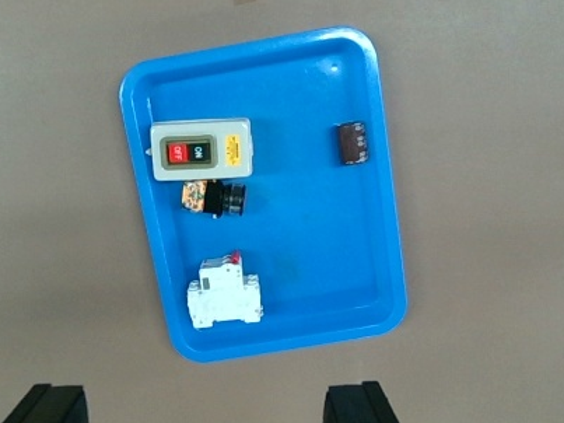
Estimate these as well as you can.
Set the gripper width for the blue tray: how wide is it? Reply in plain English. Answer: Looks like 10 inches.
